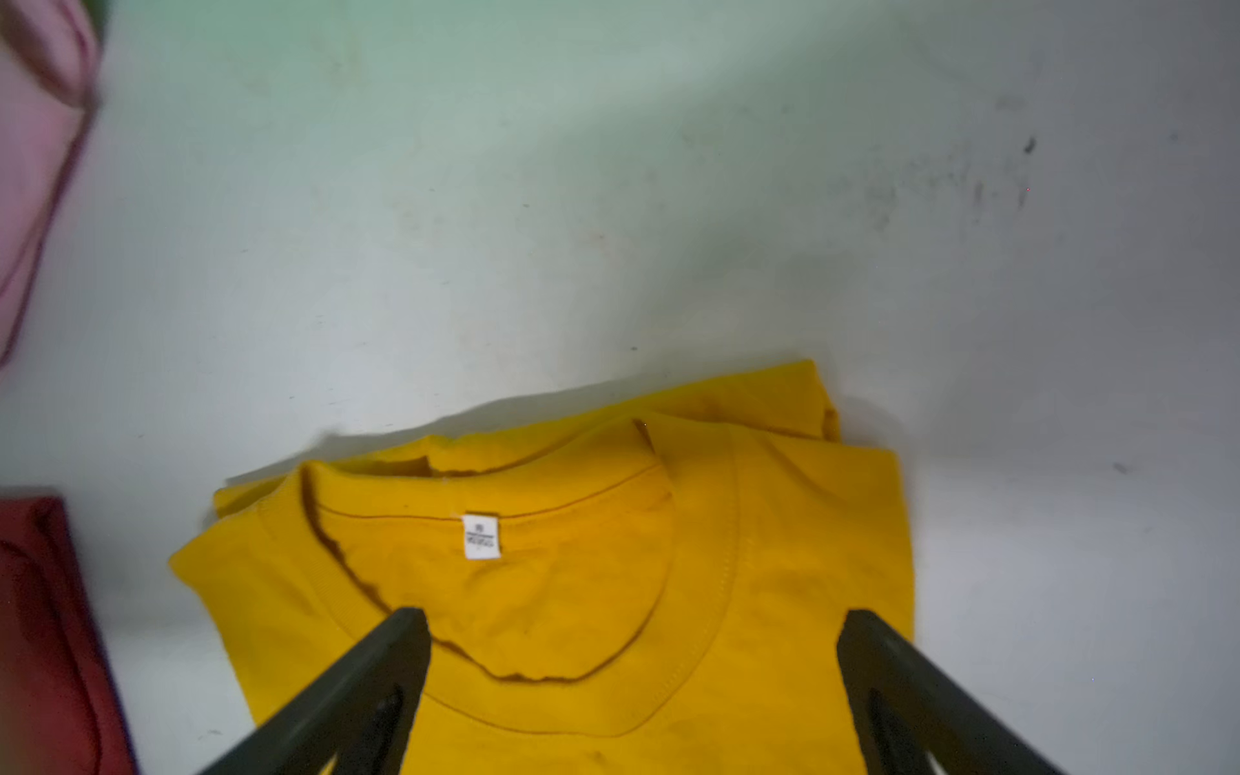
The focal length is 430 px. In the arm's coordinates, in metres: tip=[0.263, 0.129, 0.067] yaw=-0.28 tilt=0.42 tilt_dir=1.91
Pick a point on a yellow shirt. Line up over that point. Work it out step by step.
Yellow shirt: pixel (635, 647)
Going straight down, the gripper lands at: (663, 531)
Error right in the image ≈ -0.009 m
Error up in the image ≈ -0.040 m
Image right, in the arm's axes = (cos(yaw), sin(yaw)) = (cos(-0.28), sin(-0.28)) = (0.961, -0.276)
Image up, in the arm's axes = (-sin(yaw), cos(yaw)) = (0.276, 0.961)
Move = error right × image right + error up × image up = -0.009 × (0.961, -0.276) + (-0.040) × (0.276, 0.961) = (-0.020, -0.036) m
New position = tip + move = (0.263, 0.129) + (-0.020, -0.036) = (0.243, 0.093) m
Distance to move = √((-0.020)² + (-0.036)²) = 0.041 m
Lined up before the move (within 0.02 m)? 0.041 ≥ 0.02, so no
